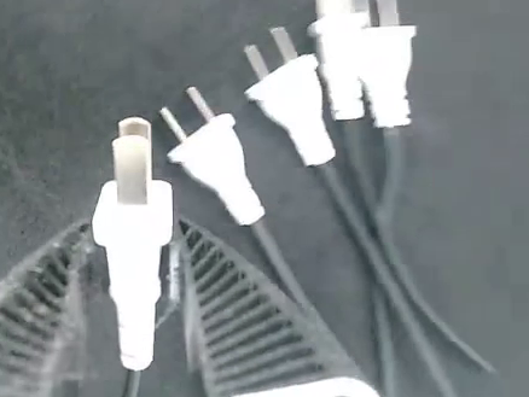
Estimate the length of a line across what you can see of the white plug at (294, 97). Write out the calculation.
Actual span: about 2.3 cm
Edge pixels: (271, 119), (317, 78)
Span in the image = sqrt((317 - 271)^2 + (119 - 78)^2) = 62 px
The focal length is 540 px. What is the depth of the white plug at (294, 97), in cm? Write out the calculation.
Distance = focal length * actual span / span in the image = 540 * 2.3 / 62 = 20.0 cm
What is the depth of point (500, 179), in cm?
22.9
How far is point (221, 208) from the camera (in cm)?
19.7
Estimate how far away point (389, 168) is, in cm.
21.6
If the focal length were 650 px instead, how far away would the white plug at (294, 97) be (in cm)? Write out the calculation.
Distance = focal length * actual span / span in the image = 650 * 2.3 / 62 = 24.1 cm
